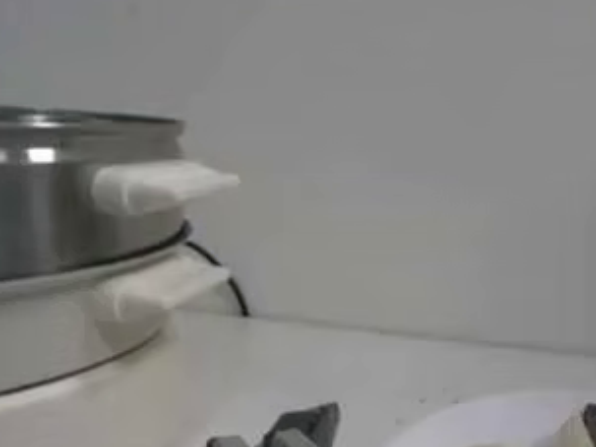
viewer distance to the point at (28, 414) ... 343 mm.
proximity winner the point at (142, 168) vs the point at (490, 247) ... The point at (142, 168).
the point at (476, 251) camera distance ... 637 mm.
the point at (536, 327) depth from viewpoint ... 623 mm.
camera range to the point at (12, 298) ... 333 mm.
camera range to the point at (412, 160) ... 650 mm.
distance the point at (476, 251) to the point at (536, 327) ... 100 mm.
